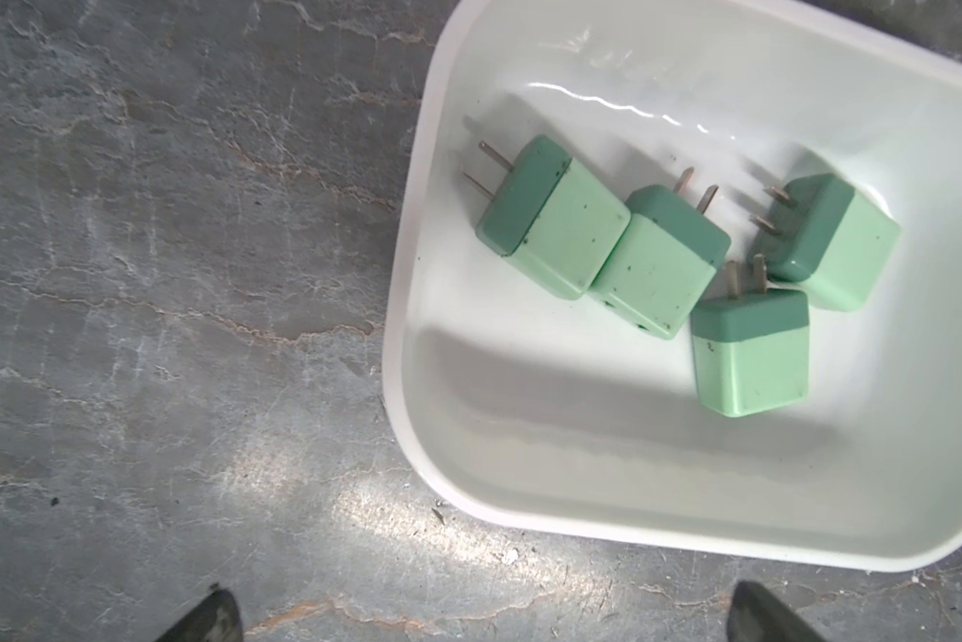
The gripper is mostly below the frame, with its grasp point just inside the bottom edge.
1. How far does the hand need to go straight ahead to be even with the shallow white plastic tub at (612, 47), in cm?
13.8 cm.
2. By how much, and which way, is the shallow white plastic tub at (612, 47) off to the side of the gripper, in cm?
Right by 4.9 cm.
